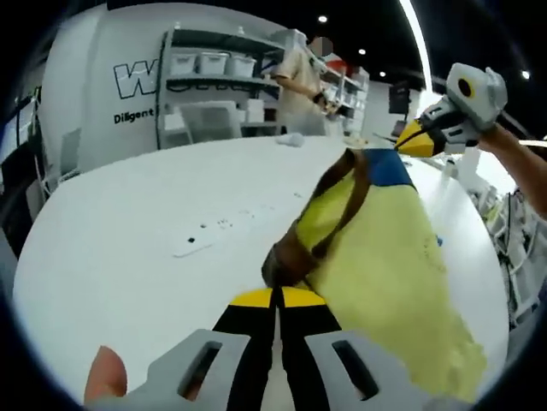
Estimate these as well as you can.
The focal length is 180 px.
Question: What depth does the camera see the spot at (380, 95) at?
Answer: About 407.8 centimetres.

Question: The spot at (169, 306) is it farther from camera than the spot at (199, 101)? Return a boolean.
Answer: False

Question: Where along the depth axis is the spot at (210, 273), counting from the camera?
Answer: About 18.9 centimetres.

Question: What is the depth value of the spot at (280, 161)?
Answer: About 58.0 centimetres.

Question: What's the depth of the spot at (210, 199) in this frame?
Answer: About 32.9 centimetres.

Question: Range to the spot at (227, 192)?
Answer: About 35.9 centimetres.

